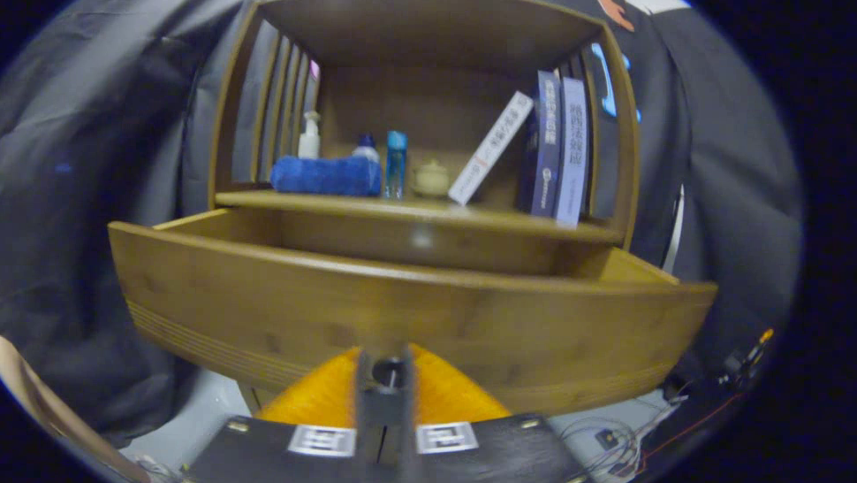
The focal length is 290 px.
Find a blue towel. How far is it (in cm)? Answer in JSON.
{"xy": [350, 175], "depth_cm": 41.8}
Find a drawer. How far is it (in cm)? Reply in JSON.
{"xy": [263, 288], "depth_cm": 16.5}
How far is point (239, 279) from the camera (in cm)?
16.5
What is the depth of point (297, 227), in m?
0.477
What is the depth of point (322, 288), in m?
0.160
